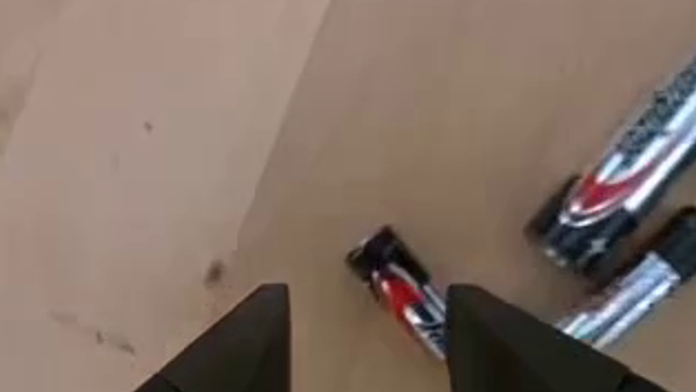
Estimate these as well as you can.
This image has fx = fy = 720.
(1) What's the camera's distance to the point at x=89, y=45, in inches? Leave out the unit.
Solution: 5.3
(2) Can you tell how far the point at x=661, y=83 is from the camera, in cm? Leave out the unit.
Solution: 13.9
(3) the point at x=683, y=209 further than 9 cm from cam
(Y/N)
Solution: Y
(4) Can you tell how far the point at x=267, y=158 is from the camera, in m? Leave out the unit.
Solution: 0.136
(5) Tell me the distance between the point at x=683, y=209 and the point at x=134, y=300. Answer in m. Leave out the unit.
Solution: 0.103
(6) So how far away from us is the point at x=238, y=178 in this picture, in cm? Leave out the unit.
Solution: 13.6
